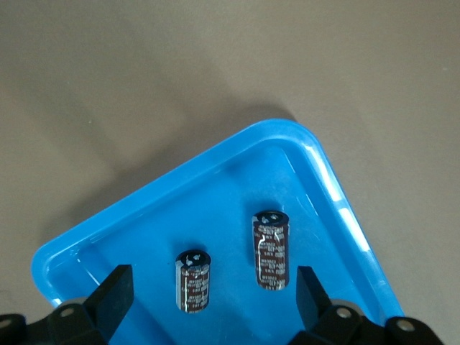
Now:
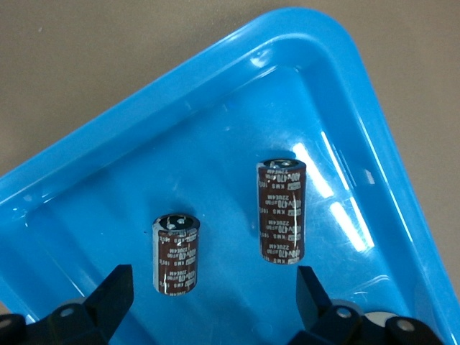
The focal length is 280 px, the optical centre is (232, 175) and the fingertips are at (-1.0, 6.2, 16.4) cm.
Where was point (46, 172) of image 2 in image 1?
[99, 228]
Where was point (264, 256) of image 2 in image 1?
[259, 284]
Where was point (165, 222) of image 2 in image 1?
[185, 259]
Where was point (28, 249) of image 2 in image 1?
[80, 277]
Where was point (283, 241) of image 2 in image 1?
[272, 274]
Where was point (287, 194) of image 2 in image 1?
[274, 242]
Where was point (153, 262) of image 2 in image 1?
[176, 288]
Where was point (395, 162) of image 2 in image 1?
[351, 218]
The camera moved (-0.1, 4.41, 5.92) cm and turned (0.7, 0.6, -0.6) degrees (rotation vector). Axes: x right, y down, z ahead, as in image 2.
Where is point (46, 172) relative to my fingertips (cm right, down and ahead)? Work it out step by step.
In image 1: (99, 228)
Lens distortion: small
Corrected for the turn = (99, 228) rotated by (-0.7, -0.6, 0.6) degrees = (94, 230)
Disparity in y = 230 - 172 = 58 px
Pixels from centre = 230 - 175 = 55 px
Depth = (focal length * move down - pixels from centre * move ahead) / disparity = (280 * 4.41 - 55 * 5.92) / 58 = (1234.8 - 325.6) / 58 = 909.2 / 58 = 15.7 cm
Right of the camera = (x - centre x) * depth / focal length = (46 - 232) * 15.7 / 280 = -10.4 cm
Down from the camera = (y - centre y) * depth / focal length = (172 - 175) * 15.7 / 280 = -0.2 cm
Offset = (right, down, depth) - fingertips = (-10.4, -0.2, 15.7) - (-1.0, 6.2, 16.4) = (-9.4, -6.4, -0.7) cm
Would the fingertips close on that exact spot? no
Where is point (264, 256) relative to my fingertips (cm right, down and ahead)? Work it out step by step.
In image 1: (259, 284)
Lens distortion: small
Corrected for the turn = (259, 284) rotated by (-0.7, -0.6, 0.6) degrees = (255, 288)
Disparity in y = 288 - 256 = 32 px
Pixels from centre = 288 - 175 = 113 px
Depth = (focal length * move down - pixels from centre * move ahead) / disparity = (280 * 4.41 - 113 * 5.92) / 32 = (1234.8 - 668.96) / 32 = 565.84 / 32 = 17.7 cm
Right of the camera = (x - centre x) * depth / focal length = (264 - 232) * 17.7 / 280 = 2.0 cm
Down from the camera = (y - centre y) * depth / focal length = (256 - 175) * 17.7 / 280 = 5.1 cm
Offset = (right, down, depth) - fingertips = (2.0, 5.1, 17.7) - (-1.0, 6.2, 16.4) = (3.0, -1.1, 1.3) cm
Would the fingertips close on that exact spot? maybe
